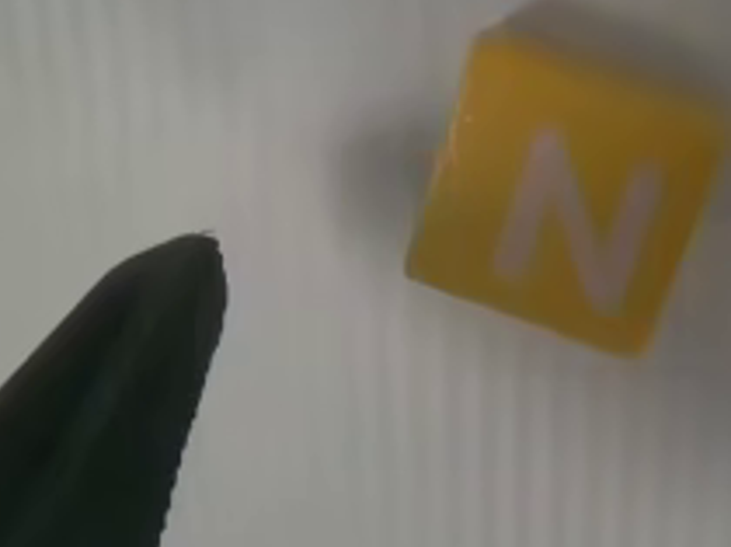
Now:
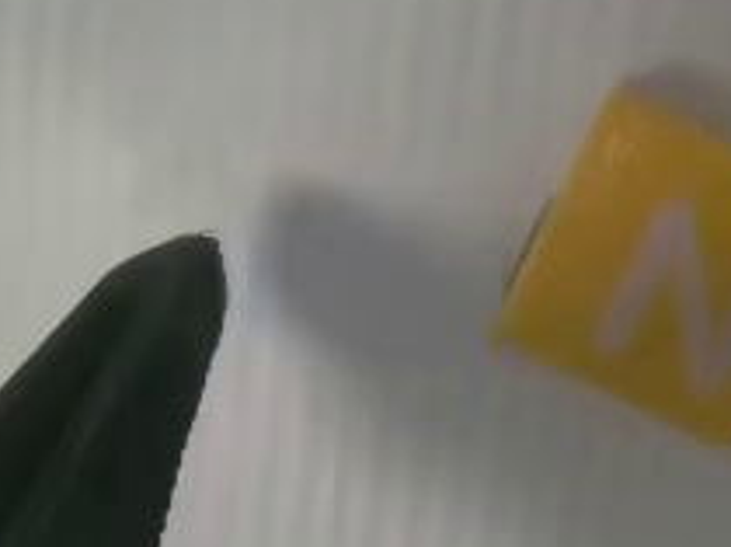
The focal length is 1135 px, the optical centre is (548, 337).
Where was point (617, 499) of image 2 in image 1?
[562, 412]
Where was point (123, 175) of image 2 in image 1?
[77, 167]
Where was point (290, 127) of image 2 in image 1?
[213, 104]
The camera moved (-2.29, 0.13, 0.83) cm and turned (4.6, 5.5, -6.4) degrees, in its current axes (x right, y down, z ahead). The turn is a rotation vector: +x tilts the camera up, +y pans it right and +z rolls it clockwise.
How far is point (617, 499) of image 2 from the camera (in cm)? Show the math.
Match in image 1: (562, 412)
Lens distortion: small
Without the rotation = (562, 412) rotated by (-4.6, -5.5, 6.4) degrees = (439, 500)
Parallax in x = 439 - 617 = -178 px
Pixels from centre = 439 - 548 = -109 px
Depth = (focal length * move right - pixels from centre * move ahead) / parallax = (1135 * (-2.29) - (-109) * 0.83) / (-178) = (-2599.15 - (-90.47)) / (-178) = -2508.68 / (-178) = 14.1 cm
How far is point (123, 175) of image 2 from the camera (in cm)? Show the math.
Match in image 1: (77, 167)
Lens distortion: small
Without the rotation = (77, 167) rotated by (-4.6, -5.5, 6.4) degrees = (-32, 194)
Parallax in x = -32 - 123 = -155 px
Pixels from centre = -32 - 548 = -580 px
Depth = (focal length * move right - pixels from centre * move ahead) / parallax = (1135 * (-2.29) - (-580) * 0.83) / (-155) = (-2599.15 - (-481.4)) / (-155) = -2117.75 / (-155) = 13.7 cm
